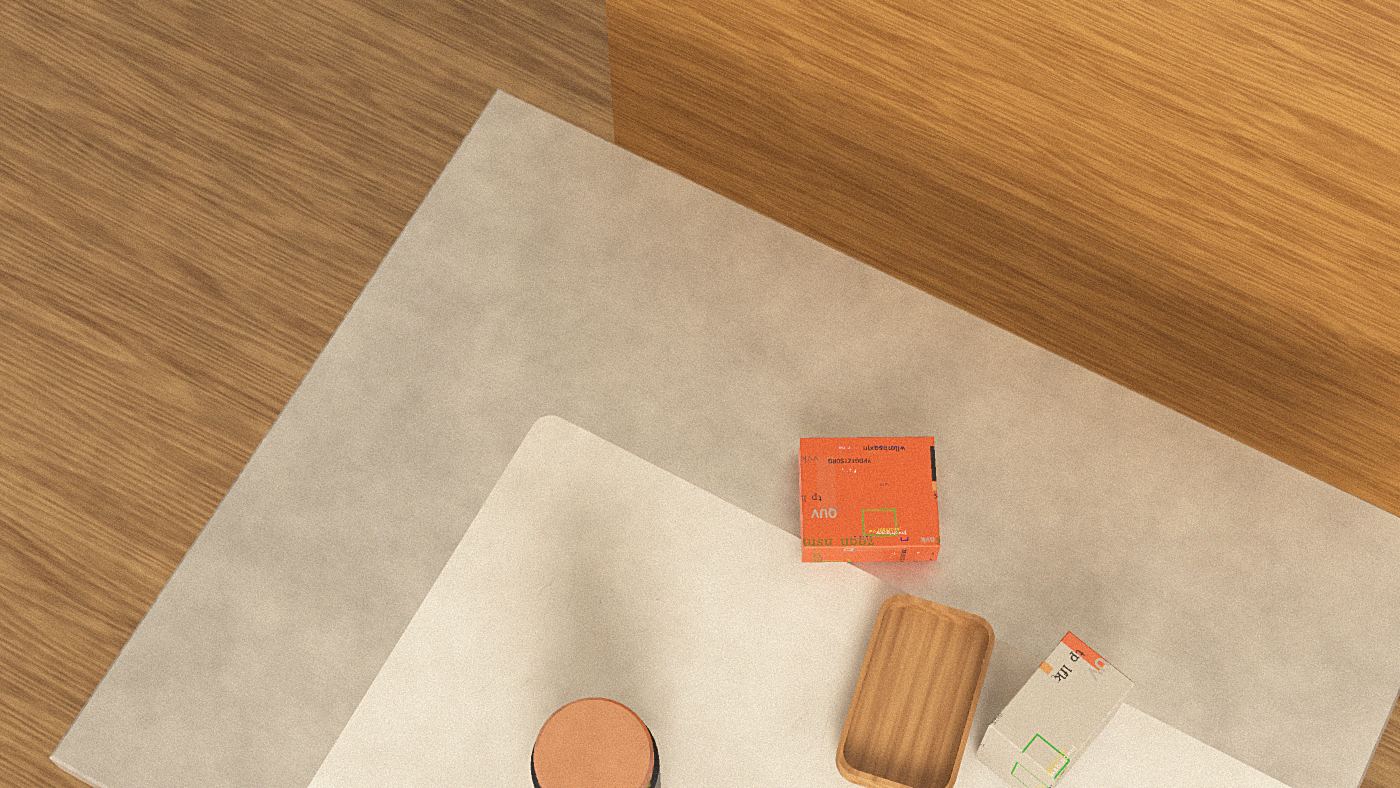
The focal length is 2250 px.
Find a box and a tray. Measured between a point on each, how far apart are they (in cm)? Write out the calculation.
Box: pixel (868, 499), depth: about 141.3 cm
Tray: pixel (915, 696), depth: about 138.7 cm
Difference in the image plane: about 12.3 cm
Depth difference = 141.3 - 138.7 = 2.6 cm
Total distance = sqrt(difference in the image plane^2 + depth difference^2) = sqrt(12.3^2 + 2.6^2) = 12.6 cm
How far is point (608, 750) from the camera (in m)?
1.23
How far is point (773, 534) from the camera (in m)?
1.43
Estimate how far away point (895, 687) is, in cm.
139.0
